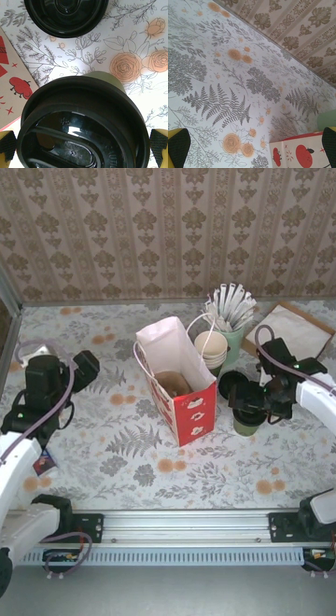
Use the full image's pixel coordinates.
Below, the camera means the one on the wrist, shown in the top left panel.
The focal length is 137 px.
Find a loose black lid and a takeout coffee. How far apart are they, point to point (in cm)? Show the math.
Loose black lid: at (66, 14), depth ≈ 15.9 cm
Takeout coffee: at (84, 122), depth ≈ 8.3 cm
Offset across the image ≈ 10.7 cm
Depth offset = 15.9 - 8.3 = 7.6 cm
Distance = √(offset across the image² + depth offset²) = √(10.7² + 7.6²) = 13.1 cm
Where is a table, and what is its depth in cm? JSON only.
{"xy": [164, 69], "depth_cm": 16.4}
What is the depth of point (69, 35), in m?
0.153
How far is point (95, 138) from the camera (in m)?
0.083
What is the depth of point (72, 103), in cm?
7.9
